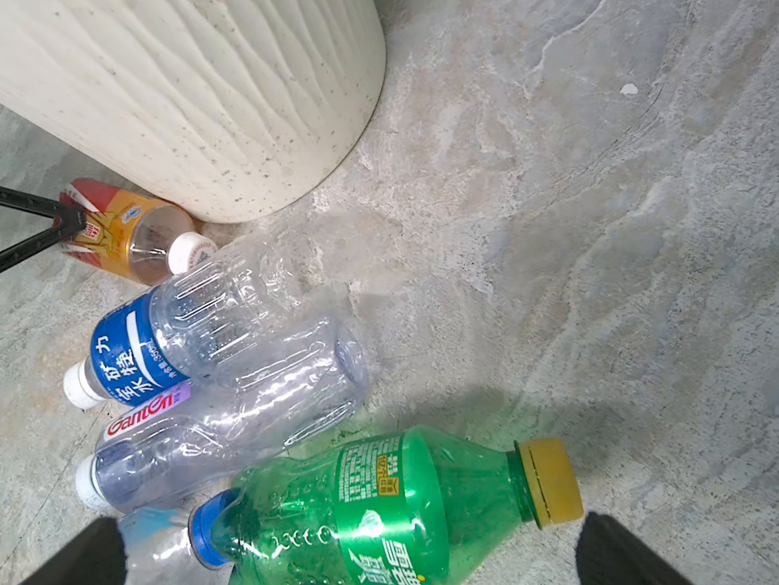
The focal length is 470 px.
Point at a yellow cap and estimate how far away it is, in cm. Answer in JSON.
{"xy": [557, 503], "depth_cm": 17.9}
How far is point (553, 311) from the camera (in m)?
0.244
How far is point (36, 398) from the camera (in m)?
0.379
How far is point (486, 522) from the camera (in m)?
0.180
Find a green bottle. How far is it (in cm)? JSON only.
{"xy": [378, 517], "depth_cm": 18.5}
